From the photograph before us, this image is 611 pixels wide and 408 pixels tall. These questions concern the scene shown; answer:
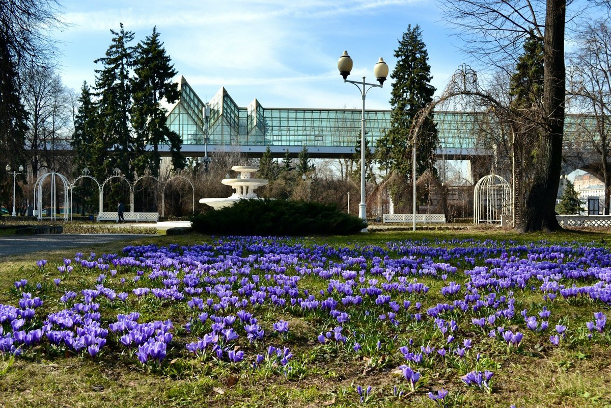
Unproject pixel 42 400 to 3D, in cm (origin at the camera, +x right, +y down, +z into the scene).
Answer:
(-160, 119, 291)

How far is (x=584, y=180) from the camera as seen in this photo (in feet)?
244

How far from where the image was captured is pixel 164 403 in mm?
2928

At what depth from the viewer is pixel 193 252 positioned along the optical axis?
326 inches

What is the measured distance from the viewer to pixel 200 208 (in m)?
41.6

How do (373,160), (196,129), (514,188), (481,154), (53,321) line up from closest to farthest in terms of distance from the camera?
(53,321) < (514,188) < (481,154) < (373,160) < (196,129)

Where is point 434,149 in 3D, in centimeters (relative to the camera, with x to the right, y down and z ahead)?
(501, -213, 1873)

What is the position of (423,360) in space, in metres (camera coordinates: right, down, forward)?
(0.87, 1.15, 3.53)

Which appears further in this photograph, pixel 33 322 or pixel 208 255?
pixel 208 255

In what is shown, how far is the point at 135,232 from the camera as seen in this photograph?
736 inches

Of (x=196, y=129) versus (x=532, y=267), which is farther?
(x=196, y=129)

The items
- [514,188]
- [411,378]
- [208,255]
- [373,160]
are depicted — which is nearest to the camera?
[411,378]

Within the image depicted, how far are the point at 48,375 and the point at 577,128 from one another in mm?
35749

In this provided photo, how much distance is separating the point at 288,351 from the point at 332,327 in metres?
0.72

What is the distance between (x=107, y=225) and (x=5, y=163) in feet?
20.2

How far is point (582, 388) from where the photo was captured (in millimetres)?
3115

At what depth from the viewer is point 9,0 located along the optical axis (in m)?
14.0

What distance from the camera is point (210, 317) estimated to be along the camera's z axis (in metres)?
4.15

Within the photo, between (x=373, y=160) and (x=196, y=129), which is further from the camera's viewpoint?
(x=196, y=129)

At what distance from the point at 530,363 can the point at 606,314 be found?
4.71ft

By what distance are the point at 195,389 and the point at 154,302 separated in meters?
1.95

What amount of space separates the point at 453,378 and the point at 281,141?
72235 mm

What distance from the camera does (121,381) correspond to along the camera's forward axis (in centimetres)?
324
